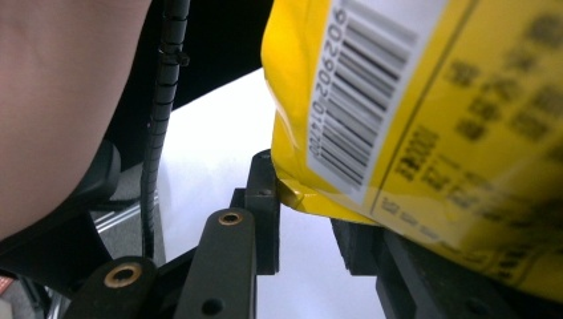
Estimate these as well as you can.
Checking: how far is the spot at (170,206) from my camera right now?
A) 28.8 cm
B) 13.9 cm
A

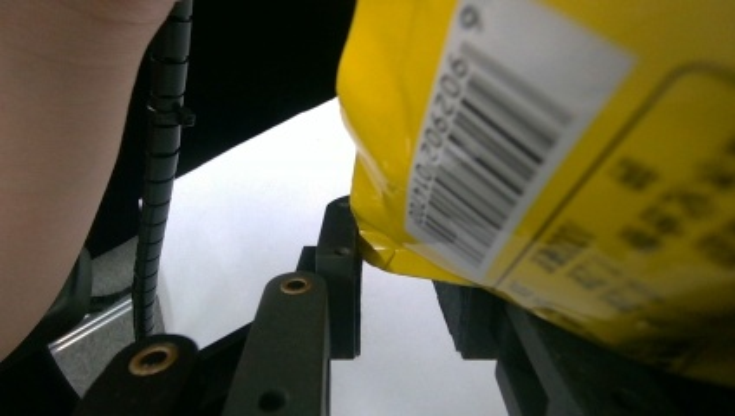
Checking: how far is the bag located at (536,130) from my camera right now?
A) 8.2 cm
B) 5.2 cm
B

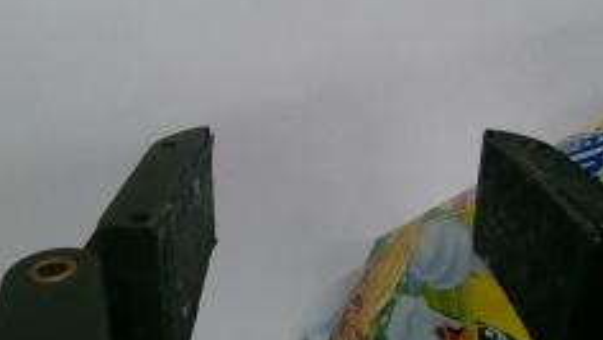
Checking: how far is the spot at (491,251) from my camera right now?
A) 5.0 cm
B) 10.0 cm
B

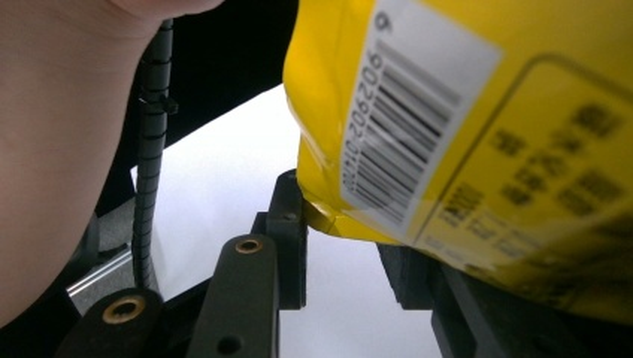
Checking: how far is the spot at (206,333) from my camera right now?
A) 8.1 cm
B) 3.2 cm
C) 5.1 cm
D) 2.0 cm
C

